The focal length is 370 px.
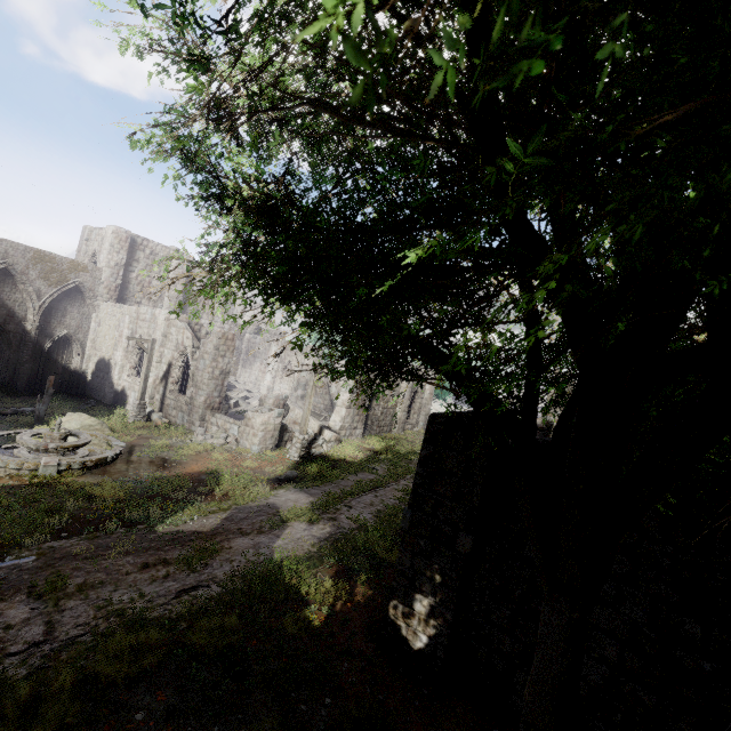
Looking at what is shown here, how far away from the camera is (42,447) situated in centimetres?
1208

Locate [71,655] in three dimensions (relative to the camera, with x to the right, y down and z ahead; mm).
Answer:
(-4555, 4484, 5660)

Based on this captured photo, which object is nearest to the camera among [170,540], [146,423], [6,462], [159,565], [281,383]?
[159,565]

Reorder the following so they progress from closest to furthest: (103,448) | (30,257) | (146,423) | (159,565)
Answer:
(159,565) → (103,448) → (146,423) → (30,257)

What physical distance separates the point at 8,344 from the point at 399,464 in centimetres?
2667

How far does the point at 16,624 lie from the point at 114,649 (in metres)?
1.82

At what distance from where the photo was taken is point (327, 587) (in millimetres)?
8266

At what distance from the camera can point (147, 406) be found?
22.8 metres

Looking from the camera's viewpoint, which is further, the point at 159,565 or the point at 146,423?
the point at 146,423

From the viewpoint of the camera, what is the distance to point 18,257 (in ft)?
77.9

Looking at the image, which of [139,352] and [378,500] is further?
[139,352]

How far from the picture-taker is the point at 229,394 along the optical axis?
2794 centimetres

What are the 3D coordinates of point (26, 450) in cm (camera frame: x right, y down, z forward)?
(-1145, 288, 1236)

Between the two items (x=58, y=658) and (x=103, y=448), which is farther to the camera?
(x=103, y=448)

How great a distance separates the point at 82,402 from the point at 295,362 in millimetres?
17043

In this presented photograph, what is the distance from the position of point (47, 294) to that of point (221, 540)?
85.4 ft

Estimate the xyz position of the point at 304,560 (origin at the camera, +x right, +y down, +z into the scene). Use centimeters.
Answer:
(-157, 500, 938)

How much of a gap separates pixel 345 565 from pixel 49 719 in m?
6.11

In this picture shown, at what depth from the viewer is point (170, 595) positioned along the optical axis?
729 centimetres

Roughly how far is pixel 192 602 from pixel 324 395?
88.0 ft

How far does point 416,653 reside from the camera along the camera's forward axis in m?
6.85

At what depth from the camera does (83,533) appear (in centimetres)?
885

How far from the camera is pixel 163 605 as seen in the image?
22.9ft
